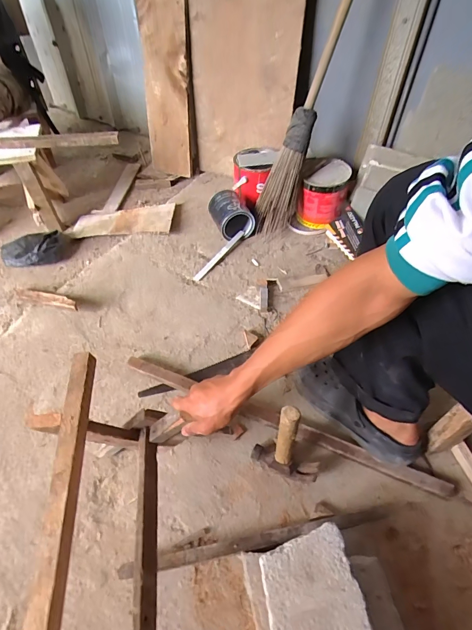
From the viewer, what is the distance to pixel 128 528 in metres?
0.632

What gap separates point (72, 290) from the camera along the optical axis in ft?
3.235

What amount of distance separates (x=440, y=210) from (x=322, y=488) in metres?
0.551

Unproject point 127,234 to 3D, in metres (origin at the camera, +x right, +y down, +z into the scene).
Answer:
(-0.346, -0.256, 1.141)

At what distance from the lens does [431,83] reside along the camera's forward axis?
92.3cm

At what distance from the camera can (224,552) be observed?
22.70 inches

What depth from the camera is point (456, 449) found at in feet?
2.217

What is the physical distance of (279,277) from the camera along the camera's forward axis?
3.306ft

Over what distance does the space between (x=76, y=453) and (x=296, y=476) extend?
0.380 metres

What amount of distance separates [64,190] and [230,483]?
1.132 metres

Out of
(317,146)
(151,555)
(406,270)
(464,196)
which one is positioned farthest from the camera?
(317,146)

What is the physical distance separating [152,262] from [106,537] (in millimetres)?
694

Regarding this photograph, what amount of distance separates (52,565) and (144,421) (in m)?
0.224

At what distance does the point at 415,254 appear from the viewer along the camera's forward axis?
0.324 m

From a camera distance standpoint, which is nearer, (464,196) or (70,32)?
(464,196)

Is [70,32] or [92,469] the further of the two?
[70,32]

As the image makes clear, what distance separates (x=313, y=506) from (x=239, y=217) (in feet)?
2.504

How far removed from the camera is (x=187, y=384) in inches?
30.79

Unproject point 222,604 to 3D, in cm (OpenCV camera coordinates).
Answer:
(-2.0, 45.1, 56.0)

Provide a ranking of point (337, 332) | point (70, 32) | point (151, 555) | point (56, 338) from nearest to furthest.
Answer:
point (337, 332), point (151, 555), point (56, 338), point (70, 32)

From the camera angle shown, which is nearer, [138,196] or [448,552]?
[448,552]

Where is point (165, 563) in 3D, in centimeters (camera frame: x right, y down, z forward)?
(-11.2, 39.5, 57.2)

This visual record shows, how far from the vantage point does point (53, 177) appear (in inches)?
46.33
